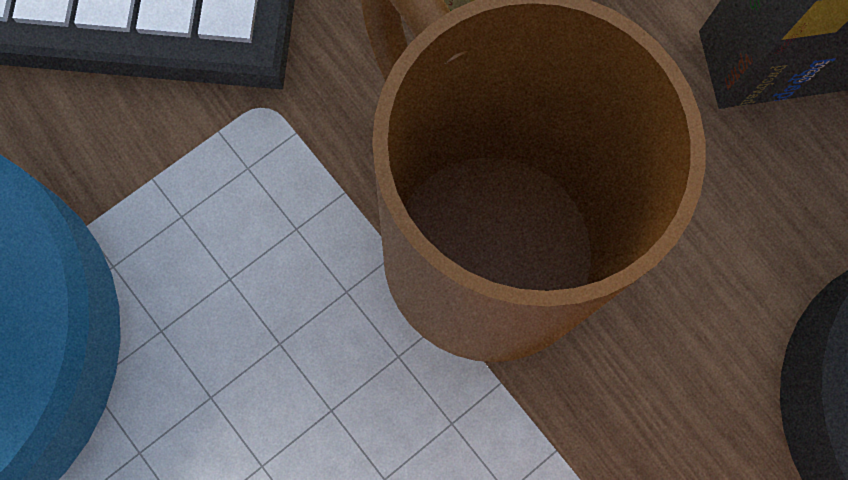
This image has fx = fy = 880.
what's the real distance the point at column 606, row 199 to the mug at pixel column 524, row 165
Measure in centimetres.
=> 3.9 cm.
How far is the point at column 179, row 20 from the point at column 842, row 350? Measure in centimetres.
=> 21.4 cm.
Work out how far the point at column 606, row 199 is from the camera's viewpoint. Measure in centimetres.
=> 24.5 cm.
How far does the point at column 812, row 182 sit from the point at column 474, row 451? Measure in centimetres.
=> 13.8 cm.
